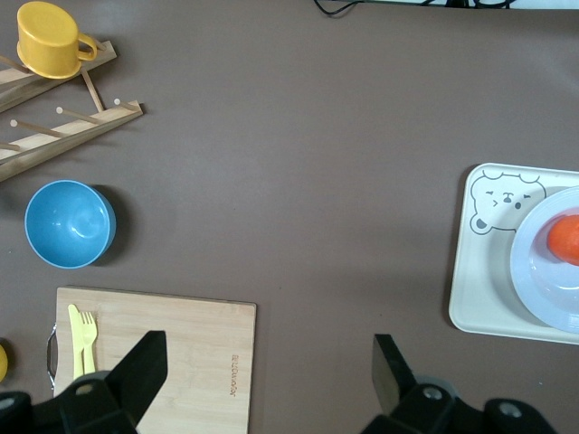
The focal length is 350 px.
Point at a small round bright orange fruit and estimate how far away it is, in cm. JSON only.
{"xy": [564, 234], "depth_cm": 50.3}
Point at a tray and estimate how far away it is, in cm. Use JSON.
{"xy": [501, 192], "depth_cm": 54.4}
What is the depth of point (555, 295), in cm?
54.7
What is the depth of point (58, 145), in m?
0.549
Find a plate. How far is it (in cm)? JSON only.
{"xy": [545, 282], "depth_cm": 54.7}
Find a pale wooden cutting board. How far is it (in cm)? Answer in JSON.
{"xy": [204, 395], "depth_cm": 57.2}
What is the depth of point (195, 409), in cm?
57.4
